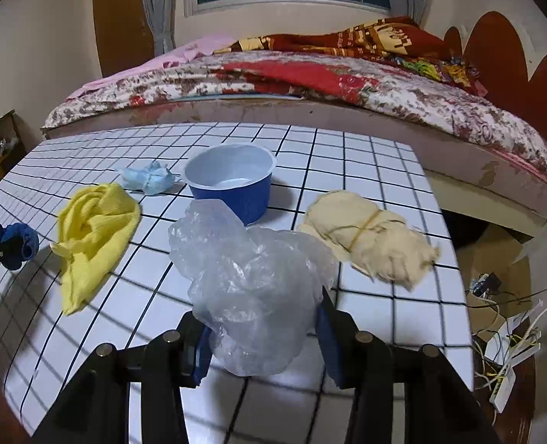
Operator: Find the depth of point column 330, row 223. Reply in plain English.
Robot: About 18.4 cm from the camera.
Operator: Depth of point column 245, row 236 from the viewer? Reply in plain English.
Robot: 9.8 cm or so.
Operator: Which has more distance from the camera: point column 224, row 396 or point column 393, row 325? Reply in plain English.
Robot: That would be point column 393, row 325.
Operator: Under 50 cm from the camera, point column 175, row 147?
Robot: Yes
